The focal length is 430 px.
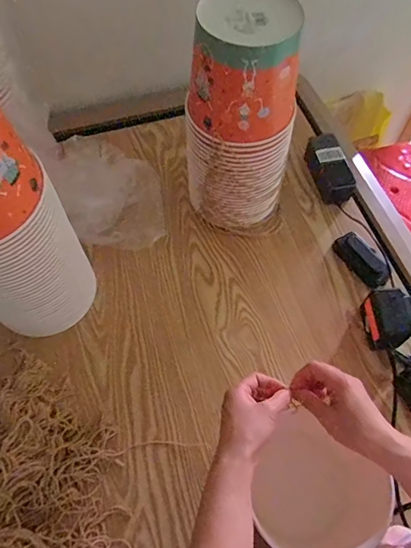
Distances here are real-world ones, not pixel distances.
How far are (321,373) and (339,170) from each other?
0.46 metres

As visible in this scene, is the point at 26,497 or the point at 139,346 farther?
the point at 139,346

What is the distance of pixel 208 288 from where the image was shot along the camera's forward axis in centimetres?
71.7

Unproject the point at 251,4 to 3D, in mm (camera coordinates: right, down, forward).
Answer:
(57, -335, 538)

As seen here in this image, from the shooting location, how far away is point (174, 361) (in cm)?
66.2

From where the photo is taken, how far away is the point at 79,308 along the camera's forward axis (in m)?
0.69

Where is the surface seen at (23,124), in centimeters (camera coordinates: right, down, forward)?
(-26.5, -21.7, 63.3)

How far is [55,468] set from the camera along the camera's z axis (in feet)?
1.84

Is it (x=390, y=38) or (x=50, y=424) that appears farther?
(x=390, y=38)

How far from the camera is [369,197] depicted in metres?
0.81

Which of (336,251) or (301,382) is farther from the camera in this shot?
(336,251)

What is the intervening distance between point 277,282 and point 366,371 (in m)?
0.20

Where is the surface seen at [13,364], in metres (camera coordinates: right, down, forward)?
(-0.283, 0.134, 0.633)

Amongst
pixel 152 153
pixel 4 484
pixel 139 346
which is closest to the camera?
pixel 4 484

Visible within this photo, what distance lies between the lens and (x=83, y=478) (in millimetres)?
565

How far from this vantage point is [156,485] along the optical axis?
0.58 metres

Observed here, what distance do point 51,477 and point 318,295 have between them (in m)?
0.48

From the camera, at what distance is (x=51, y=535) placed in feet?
1.74

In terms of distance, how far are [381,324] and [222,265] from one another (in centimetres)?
27.3

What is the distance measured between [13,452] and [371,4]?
1.58 m

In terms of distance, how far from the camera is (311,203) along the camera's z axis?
2.638ft

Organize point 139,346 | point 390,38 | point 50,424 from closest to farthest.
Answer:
point 50,424, point 139,346, point 390,38

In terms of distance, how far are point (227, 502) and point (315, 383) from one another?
15.9 cm
